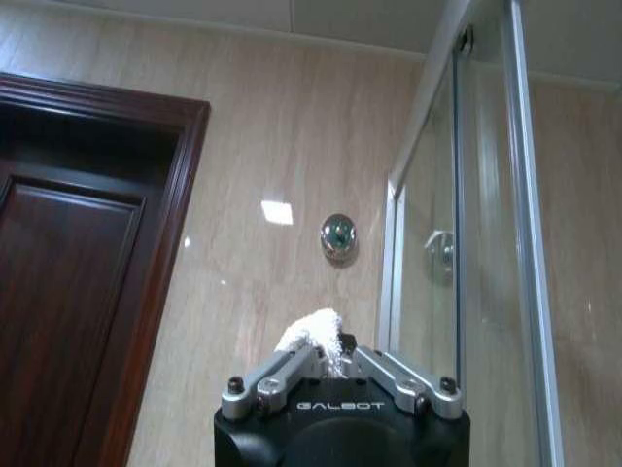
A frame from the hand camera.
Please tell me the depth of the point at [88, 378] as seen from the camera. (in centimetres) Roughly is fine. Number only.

81

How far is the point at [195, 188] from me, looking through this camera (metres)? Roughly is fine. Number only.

0.83

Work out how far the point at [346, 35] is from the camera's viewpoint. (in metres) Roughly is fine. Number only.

0.91

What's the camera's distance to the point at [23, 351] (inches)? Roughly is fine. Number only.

33

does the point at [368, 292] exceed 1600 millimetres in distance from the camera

No

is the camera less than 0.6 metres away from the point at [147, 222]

No

